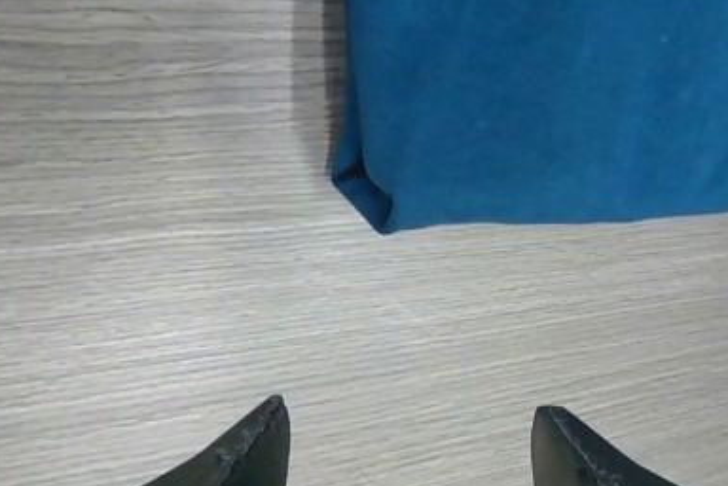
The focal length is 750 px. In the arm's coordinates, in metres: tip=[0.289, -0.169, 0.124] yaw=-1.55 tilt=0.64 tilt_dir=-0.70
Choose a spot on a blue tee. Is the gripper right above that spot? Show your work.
Blue tee: pixel (601, 31)
Where the gripper would land: (267, 250)
Offset right in the picture ~ 0.107 m
Offset up in the picture ~ 0.066 m
Picture right, in the arm's axes = (cos(yaw), sin(yaw)) = (cos(-1.55), sin(-1.55)) = (0.021, -1.000)
Picture up, in the arm's axes = (-sin(yaw), cos(yaw)) = (1.000, 0.021)
Move = offset right * picture right + offset up * picture up = 0.107 * (0.021, -1.000) + 0.066 * (1.000, 0.021) = (0.068, -0.106) m
Goal = tip + move = (0.289, -0.169) + (0.068, -0.106) = (0.357, -0.275) m
Distance to move = sqrt(0.068**2 + (-0.106)**2) = 0.126 m
Lined up (within 0.02 m)? 0.126 >= 0.02, so no
